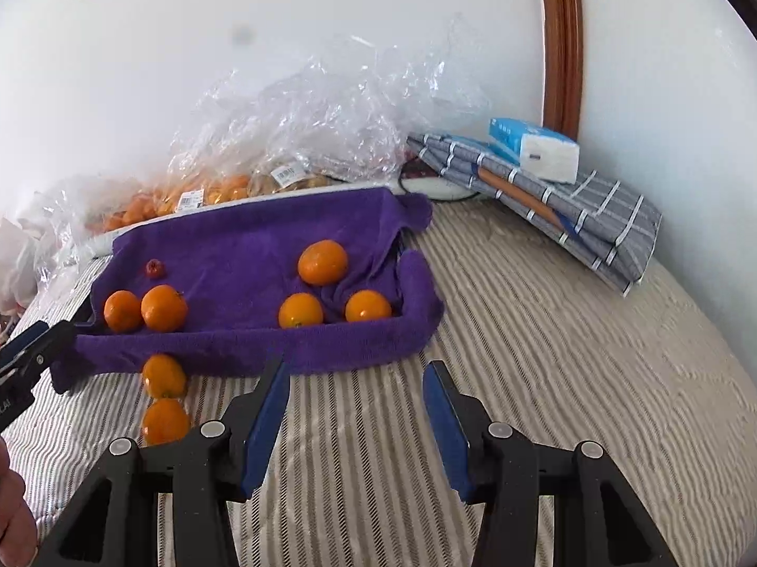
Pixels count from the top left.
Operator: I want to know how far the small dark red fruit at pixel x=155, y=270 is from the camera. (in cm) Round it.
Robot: 30 centimetres
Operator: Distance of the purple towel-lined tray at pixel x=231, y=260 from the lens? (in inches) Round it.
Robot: 13 inches
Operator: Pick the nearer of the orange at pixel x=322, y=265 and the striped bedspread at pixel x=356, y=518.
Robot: the striped bedspread
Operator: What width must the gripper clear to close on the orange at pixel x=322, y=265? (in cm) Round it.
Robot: 4 centimetres
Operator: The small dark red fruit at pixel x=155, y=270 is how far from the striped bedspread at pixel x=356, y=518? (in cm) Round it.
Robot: 30 centimetres
